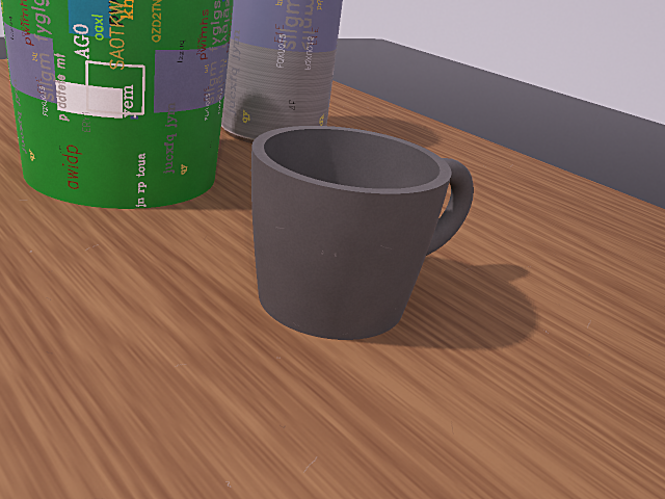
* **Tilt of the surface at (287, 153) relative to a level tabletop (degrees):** 86
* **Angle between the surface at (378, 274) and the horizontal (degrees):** 83
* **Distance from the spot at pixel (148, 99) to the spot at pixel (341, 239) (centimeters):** 14
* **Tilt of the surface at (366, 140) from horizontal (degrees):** 87
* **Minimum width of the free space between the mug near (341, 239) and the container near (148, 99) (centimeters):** 7
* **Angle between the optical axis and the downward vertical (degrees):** 64
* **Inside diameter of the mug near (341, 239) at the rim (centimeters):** 7
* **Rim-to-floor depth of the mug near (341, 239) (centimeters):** 6
